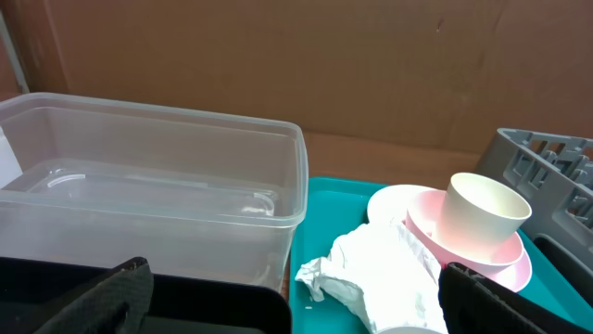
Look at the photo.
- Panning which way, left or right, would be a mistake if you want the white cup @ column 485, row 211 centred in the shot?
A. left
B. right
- A
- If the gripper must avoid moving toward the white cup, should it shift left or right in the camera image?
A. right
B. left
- B
